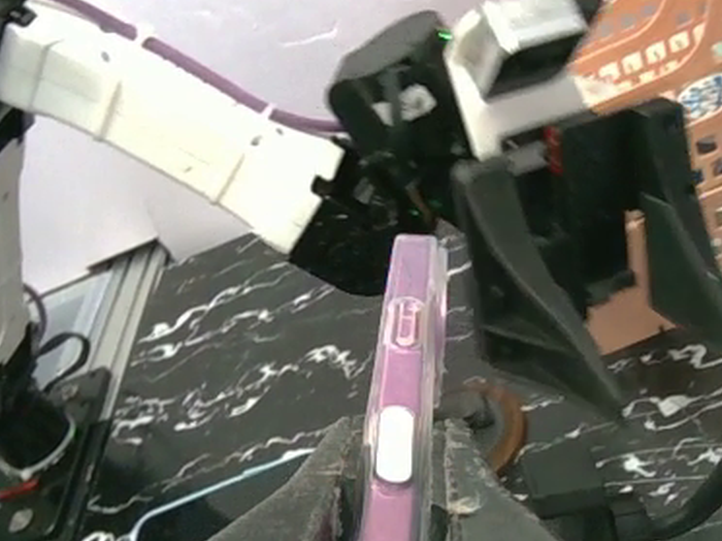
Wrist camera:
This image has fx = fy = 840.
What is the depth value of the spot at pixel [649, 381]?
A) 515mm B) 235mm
A)
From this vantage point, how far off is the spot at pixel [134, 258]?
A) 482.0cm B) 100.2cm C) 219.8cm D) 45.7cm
B)
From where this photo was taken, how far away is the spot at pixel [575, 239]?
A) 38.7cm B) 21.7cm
A)
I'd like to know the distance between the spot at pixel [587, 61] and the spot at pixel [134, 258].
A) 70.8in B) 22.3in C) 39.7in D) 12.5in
B)
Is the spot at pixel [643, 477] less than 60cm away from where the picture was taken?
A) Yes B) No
A)
